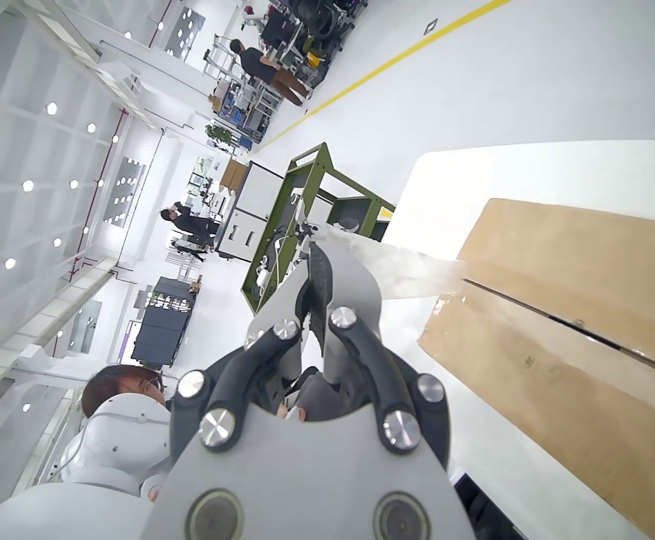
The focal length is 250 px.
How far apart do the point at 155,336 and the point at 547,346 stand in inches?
248.36

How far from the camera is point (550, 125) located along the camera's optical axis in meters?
0.952

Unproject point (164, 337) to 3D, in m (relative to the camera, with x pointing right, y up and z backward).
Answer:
(-3.269, -1.657, -5.212)

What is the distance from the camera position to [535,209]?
0.276m

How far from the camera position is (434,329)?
34.7 cm

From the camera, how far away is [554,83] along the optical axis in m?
0.965

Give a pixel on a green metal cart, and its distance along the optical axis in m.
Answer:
(315, 182), 0.939 m

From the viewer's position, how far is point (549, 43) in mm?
1023

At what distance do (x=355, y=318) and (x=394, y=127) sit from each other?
2.225m

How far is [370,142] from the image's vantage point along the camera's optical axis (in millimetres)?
2130

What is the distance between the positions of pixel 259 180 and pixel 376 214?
1052mm

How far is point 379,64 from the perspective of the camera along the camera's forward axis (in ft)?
7.944

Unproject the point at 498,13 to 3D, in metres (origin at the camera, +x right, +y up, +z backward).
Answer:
(1.173, 1.577, -1.329)

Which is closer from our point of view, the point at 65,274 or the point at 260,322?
the point at 260,322

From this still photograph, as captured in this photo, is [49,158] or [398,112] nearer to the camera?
[398,112]

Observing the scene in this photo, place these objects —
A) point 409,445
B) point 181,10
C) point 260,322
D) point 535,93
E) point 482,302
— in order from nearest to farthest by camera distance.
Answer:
point 409,445 → point 260,322 → point 482,302 → point 535,93 → point 181,10

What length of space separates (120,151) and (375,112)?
632.4 centimetres

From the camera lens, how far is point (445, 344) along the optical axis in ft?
1.077
